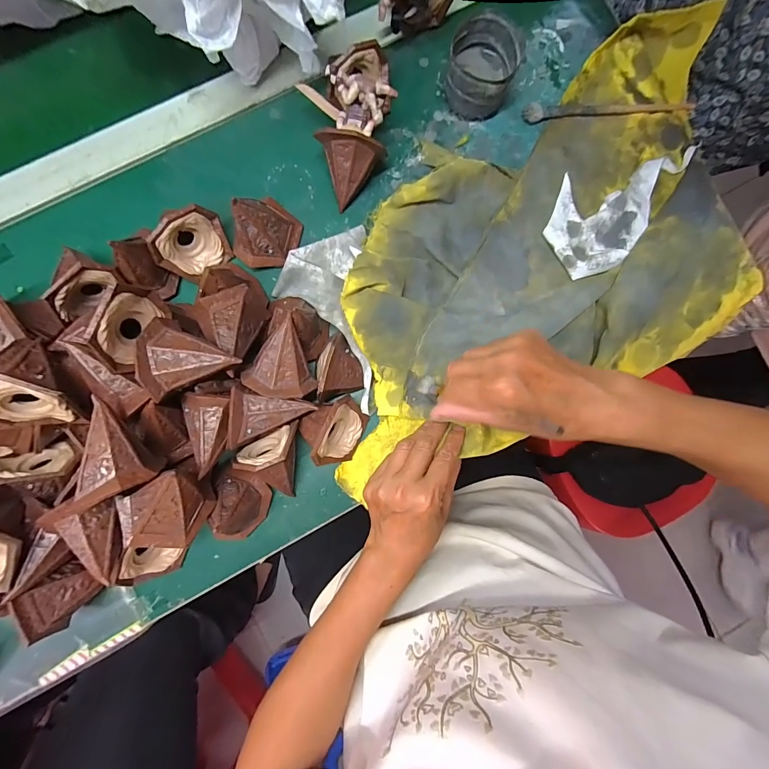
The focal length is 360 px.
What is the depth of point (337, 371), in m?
0.296
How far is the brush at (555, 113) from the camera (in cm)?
37.5
